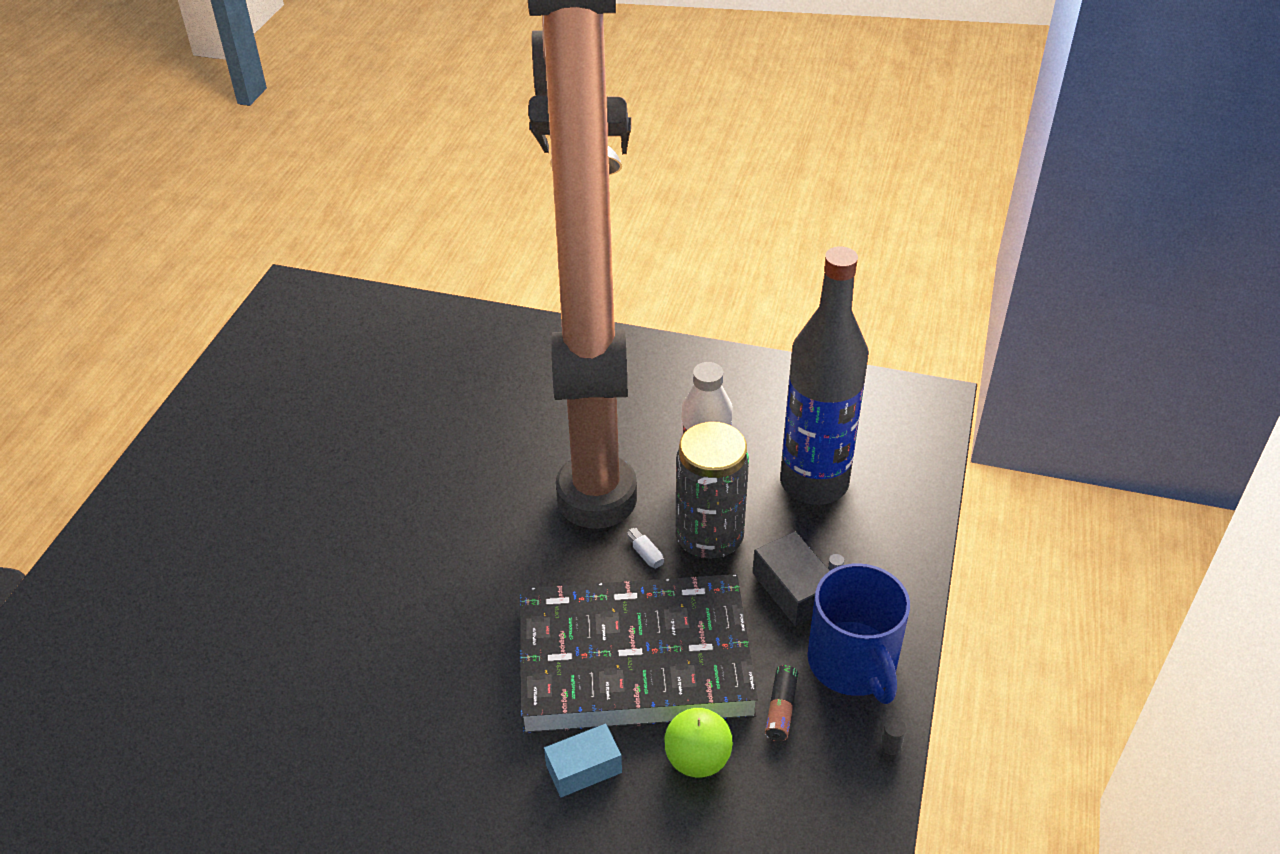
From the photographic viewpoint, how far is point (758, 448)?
1.43m

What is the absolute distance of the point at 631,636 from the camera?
3.978 feet

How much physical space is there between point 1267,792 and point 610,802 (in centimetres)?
64.7

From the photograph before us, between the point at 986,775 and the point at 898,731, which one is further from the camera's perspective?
the point at 986,775

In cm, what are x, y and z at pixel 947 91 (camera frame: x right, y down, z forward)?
(86.3, -94.1, 358.3)

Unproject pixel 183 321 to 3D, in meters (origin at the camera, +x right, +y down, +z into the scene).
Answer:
(-1.036, -0.239, 2.898)

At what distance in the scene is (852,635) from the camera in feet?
3.72

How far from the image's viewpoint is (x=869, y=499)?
1.37m

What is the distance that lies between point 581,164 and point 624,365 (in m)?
0.20

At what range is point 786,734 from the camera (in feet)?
3.78

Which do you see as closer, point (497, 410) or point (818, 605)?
point (818, 605)

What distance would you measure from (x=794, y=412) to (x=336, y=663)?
0.52 meters

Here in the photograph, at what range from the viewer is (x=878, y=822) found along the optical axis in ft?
3.62

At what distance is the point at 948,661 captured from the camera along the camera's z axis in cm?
221.0

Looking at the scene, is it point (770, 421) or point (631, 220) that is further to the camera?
point (631, 220)

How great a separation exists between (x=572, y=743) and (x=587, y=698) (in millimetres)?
49

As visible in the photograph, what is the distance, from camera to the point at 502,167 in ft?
10.94
